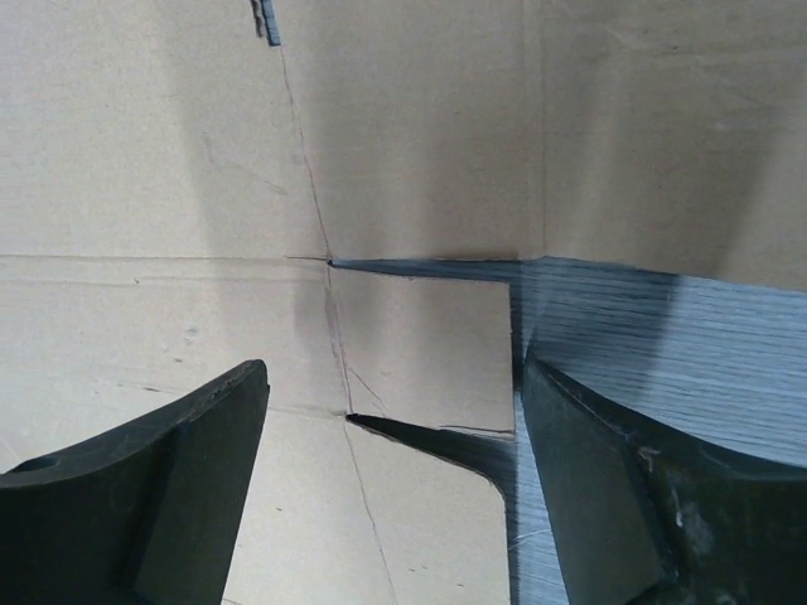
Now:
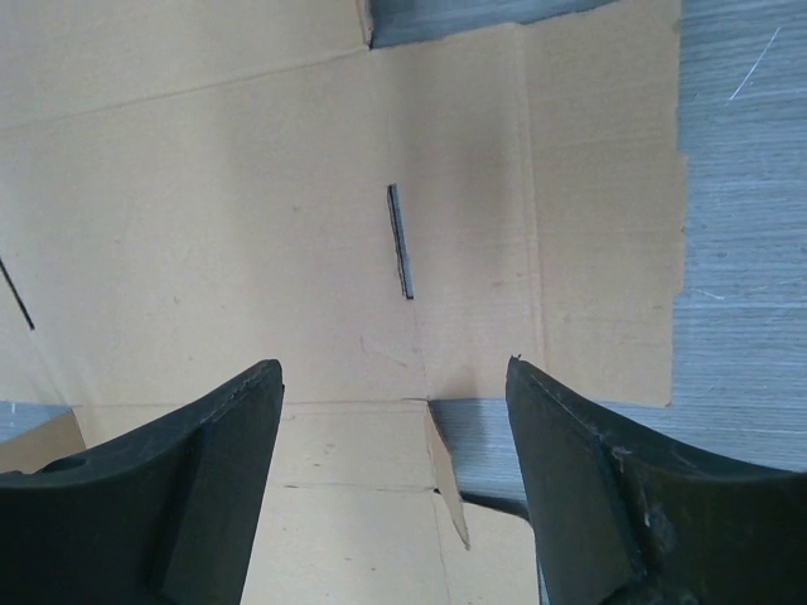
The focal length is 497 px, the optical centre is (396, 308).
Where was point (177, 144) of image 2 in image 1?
out of view
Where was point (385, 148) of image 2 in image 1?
out of view
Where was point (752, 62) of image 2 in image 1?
out of view
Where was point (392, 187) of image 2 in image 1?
out of view
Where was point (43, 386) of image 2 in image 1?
out of view
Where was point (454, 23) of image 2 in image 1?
out of view
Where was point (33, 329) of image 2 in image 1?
out of view
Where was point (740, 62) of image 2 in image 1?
out of view
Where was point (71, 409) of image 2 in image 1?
out of view
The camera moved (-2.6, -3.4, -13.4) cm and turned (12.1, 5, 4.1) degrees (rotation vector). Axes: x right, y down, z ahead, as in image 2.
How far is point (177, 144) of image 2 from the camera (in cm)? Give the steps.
Same point in image 1: out of view, so can't triangulate
Depth by eye ≈ 26.5 cm
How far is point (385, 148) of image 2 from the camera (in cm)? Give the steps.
Same point in image 1: out of view, so can't triangulate
Depth by eye ≈ 23.9 cm
